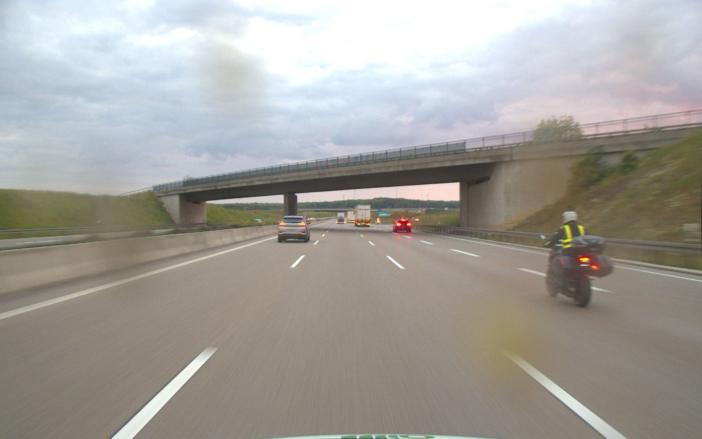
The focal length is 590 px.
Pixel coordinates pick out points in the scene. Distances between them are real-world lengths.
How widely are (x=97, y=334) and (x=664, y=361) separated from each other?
6633 mm

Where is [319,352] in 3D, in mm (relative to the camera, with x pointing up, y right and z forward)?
(-1463, -416, 6642)

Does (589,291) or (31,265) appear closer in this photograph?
(589,291)

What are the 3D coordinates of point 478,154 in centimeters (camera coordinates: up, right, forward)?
(530, 1105, 5367)

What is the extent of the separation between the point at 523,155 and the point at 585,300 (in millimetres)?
40904

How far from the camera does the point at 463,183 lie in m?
69.9

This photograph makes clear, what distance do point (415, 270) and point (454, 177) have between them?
45.9 metres

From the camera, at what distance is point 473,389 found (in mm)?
5242

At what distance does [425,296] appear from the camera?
11.5 m

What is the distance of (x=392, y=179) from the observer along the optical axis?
68493 mm

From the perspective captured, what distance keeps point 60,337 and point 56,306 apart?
2.81 metres

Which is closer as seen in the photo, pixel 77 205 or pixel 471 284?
pixel 471 284

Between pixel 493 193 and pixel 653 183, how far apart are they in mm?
22427

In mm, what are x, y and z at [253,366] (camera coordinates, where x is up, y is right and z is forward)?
(-1444, -1037, 5942)

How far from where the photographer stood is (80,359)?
623 cm

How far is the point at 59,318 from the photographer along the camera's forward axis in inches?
344

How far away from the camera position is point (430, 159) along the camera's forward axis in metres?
58.1

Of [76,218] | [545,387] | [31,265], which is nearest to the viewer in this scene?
[545,387]

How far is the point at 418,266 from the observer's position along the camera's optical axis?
61.4ft

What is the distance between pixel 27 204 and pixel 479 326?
66072 mm

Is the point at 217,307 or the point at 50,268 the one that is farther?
the point at 50,268

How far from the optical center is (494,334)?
7.70 meters

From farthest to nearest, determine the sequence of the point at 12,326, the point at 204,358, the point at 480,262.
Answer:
the point at 480,262, the point at 12,326, the point at 204,358
